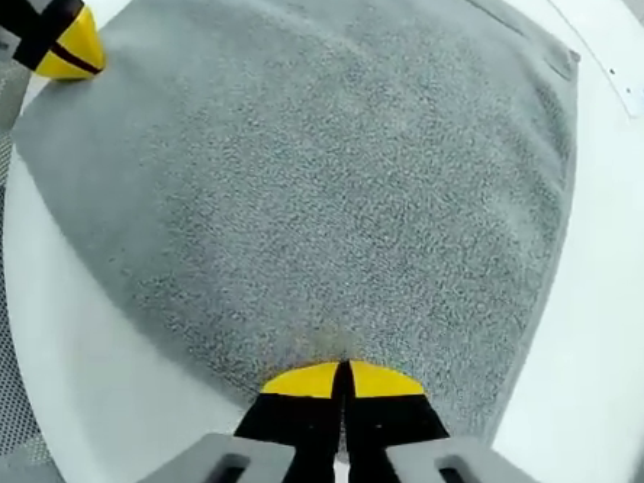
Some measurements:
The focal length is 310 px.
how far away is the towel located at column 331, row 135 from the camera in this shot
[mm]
138
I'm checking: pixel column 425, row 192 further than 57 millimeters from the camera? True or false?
true
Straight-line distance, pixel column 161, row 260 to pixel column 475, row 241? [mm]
143
